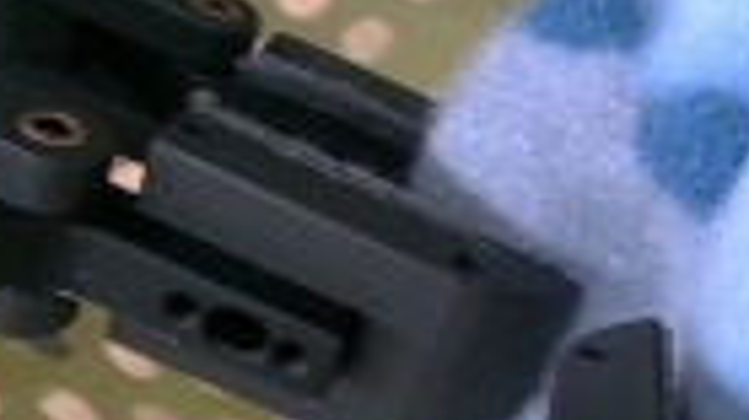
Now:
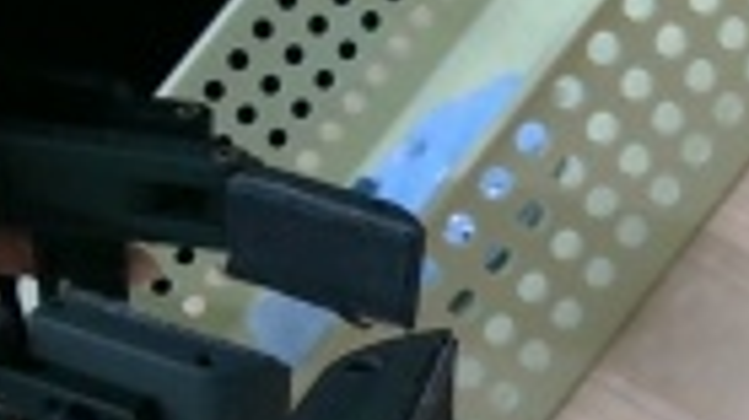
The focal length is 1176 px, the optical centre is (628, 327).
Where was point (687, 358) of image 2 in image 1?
out of view
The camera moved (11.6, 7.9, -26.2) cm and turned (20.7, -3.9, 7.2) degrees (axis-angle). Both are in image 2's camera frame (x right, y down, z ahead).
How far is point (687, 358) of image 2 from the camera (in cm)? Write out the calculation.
Match in image 1: out of view, so can't triangulate
Depth ≈ 33.0 cm
